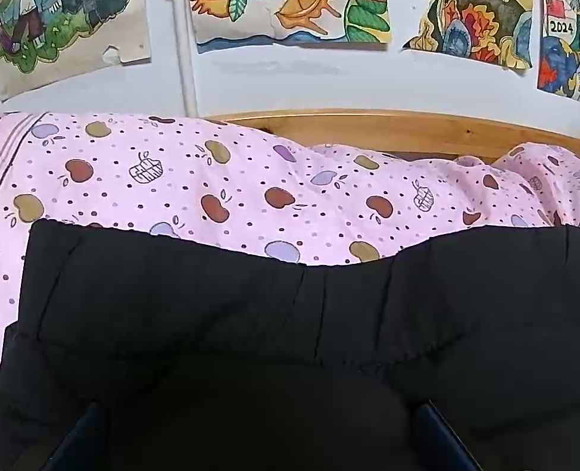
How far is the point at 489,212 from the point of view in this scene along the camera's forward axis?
10.23 inches

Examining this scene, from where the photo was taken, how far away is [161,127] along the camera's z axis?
0.810ft

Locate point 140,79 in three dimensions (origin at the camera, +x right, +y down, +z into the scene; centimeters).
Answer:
(-19.5, -22.1, 44.3)

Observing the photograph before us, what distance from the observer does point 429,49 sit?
456 mm

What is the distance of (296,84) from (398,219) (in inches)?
11.95

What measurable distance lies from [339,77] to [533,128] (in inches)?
12.34

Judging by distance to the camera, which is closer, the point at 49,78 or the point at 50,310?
the point at 50,310

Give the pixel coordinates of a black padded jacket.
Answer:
[386,313]

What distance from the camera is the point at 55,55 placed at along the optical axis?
0.396m

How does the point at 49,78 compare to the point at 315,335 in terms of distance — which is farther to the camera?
the point at 49,78

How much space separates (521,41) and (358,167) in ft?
1.492

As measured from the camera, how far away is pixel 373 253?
0.222 metres

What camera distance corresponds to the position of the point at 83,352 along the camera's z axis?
111 millimetres

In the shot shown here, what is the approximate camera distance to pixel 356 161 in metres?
0.277

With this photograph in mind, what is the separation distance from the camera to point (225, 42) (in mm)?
432

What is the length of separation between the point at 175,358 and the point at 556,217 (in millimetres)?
330

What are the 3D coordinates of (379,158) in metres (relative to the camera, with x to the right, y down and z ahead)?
(0.072, -0.063, 0.287)

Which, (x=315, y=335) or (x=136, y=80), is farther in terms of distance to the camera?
(x=136, y=80)
